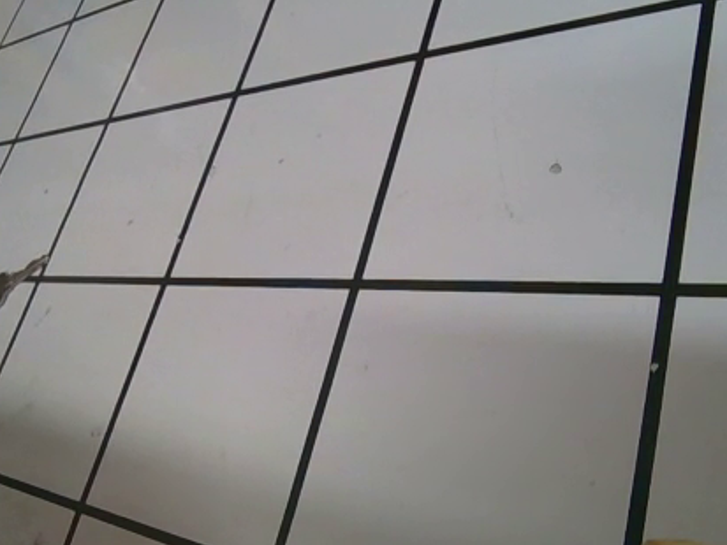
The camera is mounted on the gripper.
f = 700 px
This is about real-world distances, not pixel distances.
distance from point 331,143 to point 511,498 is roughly 16 centimeters
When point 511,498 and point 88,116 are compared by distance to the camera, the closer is point 511,498.
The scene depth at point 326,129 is 29 centimeters.
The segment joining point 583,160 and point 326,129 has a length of 11 centimeters.
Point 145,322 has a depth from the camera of 29 centimeters.
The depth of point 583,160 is 22 centimeters.
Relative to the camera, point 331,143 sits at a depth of 29 centimeters.
